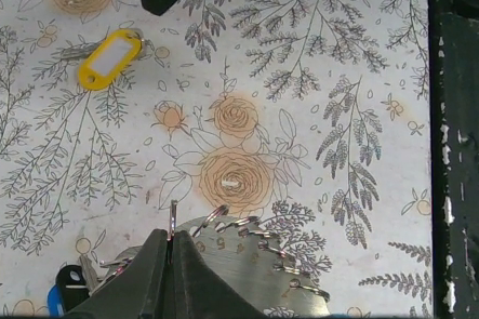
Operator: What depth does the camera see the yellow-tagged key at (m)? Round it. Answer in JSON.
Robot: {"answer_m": 0.26}
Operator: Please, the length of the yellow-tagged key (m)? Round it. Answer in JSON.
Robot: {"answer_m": 0.05}
